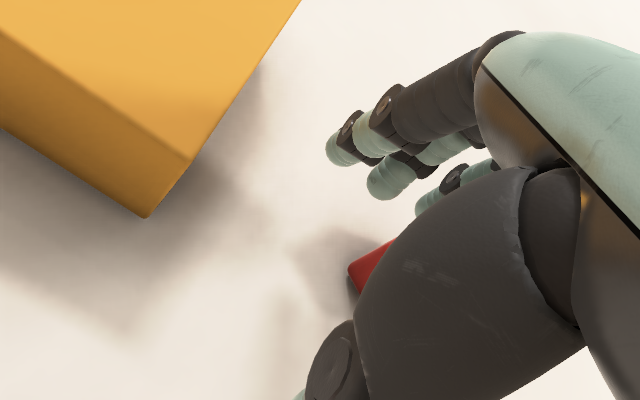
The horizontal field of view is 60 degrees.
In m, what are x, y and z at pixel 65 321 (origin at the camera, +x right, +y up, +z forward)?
(-0.081, -0.039, 0.178)

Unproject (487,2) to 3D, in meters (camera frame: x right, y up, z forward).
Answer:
(0.127, 0.149, 0.423)

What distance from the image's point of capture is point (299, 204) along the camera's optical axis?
24.8 centimetres

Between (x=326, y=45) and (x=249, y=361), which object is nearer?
(x=249, y=361)

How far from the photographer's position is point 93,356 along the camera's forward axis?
179 mm

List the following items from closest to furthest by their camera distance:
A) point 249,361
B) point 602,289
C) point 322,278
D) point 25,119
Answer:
point 602,289
point 25,119
point 249,361
point 322,278

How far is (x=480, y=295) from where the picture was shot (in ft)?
0.25

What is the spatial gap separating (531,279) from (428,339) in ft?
0.06

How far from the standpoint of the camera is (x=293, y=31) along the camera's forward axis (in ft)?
0.96

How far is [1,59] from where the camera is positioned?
164mm

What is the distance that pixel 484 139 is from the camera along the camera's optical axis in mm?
107

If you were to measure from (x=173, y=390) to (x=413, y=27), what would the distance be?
0.26 metres

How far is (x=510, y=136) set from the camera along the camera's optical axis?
93mm

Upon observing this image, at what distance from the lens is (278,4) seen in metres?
0.22

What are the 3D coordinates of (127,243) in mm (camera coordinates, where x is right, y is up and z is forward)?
(-69, -16, 199)

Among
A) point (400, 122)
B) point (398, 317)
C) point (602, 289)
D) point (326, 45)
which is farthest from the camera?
point (326, 45)

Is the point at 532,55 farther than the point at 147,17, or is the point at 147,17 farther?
the point at 147,17

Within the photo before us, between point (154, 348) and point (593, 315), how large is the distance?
6.23 inches

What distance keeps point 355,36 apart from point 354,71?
0.03 metres

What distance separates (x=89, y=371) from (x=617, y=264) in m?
0.16

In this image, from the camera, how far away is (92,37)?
0.17 m

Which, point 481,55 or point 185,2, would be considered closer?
point 481,55
